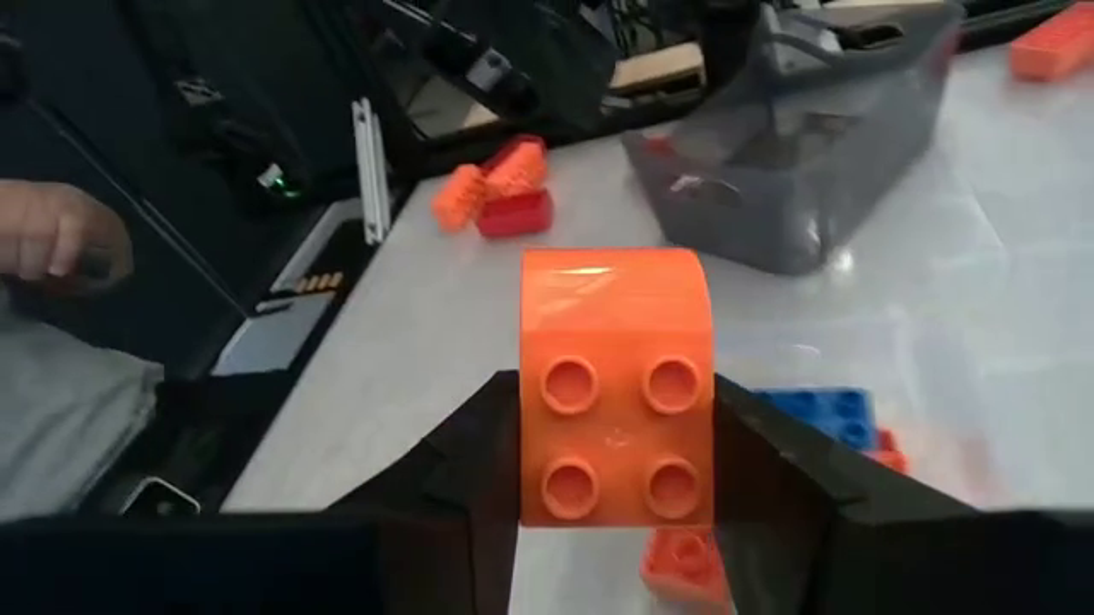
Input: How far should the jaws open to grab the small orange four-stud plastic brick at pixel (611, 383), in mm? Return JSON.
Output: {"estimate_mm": 32}
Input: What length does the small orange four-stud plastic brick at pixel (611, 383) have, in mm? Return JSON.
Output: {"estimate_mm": 49}
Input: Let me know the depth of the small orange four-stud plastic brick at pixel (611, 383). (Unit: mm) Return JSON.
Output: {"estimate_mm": 91}
